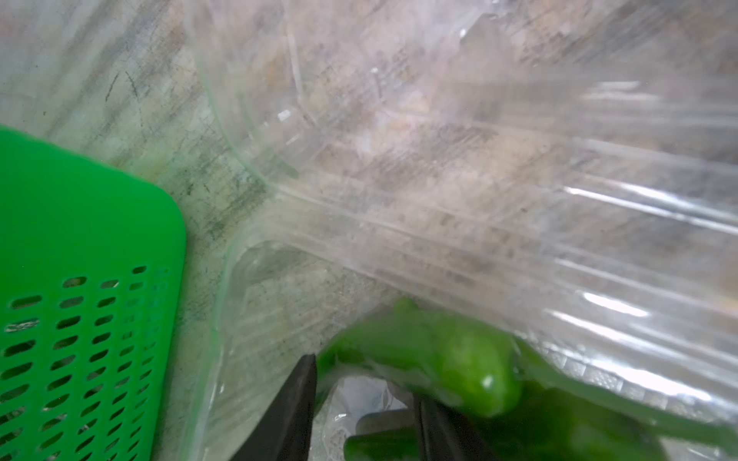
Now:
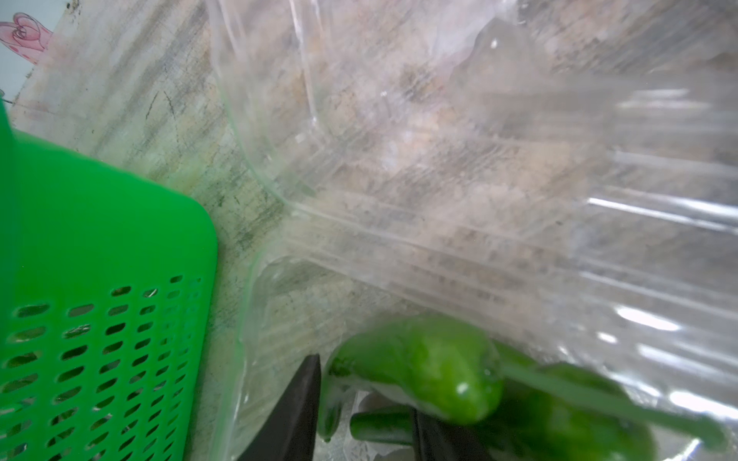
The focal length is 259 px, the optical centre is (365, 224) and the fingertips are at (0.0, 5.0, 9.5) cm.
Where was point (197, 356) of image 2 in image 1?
[165, 351]
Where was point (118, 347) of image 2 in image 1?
[72, 341]
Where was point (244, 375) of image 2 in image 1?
[220, 365]
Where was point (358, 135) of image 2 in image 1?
[332, 123]
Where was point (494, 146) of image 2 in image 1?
[464, 136]
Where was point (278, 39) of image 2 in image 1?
[250, 20]
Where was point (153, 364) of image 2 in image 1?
[114, 359]
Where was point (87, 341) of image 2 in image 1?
[34, 335]
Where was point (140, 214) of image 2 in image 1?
[98, 200]
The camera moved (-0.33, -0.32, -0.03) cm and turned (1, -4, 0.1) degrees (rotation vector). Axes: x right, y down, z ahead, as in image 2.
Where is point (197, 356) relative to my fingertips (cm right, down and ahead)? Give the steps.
Same point in image 1: (165, 351)
Lens distortion: small
Corrected for the turn = (165, 351) rotated by (-1, 4, -0.1) degrees = (191, 351)
Disparity in x = 191 - 197 = -6 px, too small to triangulate
Depth by eye ≈ 15.3 cm
Right of the camera ≈ -10.0 cm
Down from the camera ≈ 7.3 cm
From the fingertips = (right, down, depth) - fingertips = (-10.0, 7.3, 15.3) - (0.0, 5.0, 9.5) = (-10.0, 2.3, 5.8) cm
Would the fingertips close on that exact spot? no
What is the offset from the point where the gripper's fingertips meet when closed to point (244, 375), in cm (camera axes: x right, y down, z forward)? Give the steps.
Same point in image 1: (220, 365)
Lens distortion: small
Corrected for the turn = (220, 365) rotated by (-1, 4, -0.1) degrees = (242, 366)
Disparity in y = 366 - 375 = -9 px, too small to triangulate
Depth by eye ≈ 15.0 cm
Right of the camera ≈ -7.0 cm
Down from the camera ≈ 8.2 cm
From the fingertips = (right, down, depth) - fingertips = (-7.0, 8.2, 15.0) - (0.0, 5.0, 9.5) = (-7.0, 3.2, 5.5) cm
Would the fingertips close on that exact spot? no
